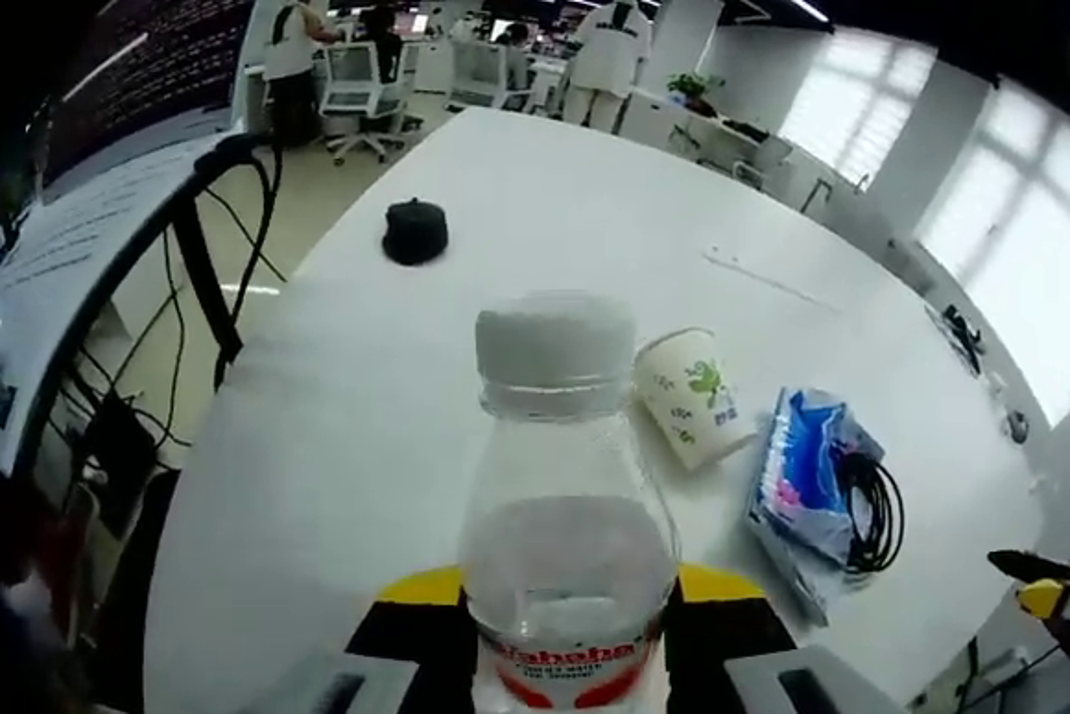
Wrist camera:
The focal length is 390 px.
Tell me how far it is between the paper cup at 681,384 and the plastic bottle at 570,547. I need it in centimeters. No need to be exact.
Between the paper cup at 681,384 and the plastic bottle at 570,547, the distance is 18 cm.
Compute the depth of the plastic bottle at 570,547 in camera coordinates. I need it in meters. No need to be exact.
The camera sees the plastic bottle at 570,547 at a depth of 0.08 m.
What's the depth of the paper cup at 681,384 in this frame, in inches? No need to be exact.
The paper cup at 681,384 sits 9 in from the camera.
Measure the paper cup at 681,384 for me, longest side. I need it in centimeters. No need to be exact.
End to end, the paper cup at 681,384 spans about 8 cm.
